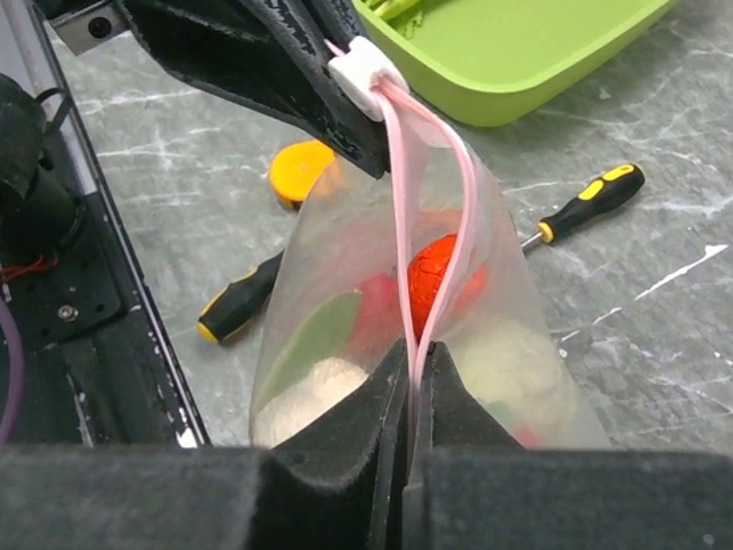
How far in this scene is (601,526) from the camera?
0.029 m

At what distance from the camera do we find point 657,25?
1.806 ft

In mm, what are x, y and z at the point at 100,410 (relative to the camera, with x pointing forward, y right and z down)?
(432, -185, 96)

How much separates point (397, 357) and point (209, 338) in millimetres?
328

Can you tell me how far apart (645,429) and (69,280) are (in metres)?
0.444

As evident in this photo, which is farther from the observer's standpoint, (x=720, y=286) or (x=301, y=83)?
(x=720, y=286)

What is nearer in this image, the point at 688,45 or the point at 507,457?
the point at 507,457

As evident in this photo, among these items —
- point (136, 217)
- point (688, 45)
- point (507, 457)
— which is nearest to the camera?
point (507, 457)

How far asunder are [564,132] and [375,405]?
46.9 cm

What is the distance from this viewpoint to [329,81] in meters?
0.132

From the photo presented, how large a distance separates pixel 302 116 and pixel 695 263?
1.341ft

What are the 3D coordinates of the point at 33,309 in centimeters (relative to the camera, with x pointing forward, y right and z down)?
(45.8, -24.3, 2.6)

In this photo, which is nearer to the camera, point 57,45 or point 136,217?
point 136,217

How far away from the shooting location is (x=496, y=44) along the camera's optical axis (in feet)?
1.792

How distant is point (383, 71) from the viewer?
0.131 metres

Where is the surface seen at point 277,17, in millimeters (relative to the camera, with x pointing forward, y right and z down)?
(129, -19, -56)

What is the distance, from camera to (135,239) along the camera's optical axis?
489 mm

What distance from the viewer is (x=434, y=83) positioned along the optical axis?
1.526 feet

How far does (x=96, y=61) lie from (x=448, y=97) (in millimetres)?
335

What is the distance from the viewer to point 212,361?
0.443 metres

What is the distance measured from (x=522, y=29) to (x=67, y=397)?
0.501 meters

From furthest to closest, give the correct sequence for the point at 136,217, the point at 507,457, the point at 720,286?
1. the point at 136,217
2. the point at 720,286
3. the point at 507,457

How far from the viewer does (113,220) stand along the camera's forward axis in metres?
0.495
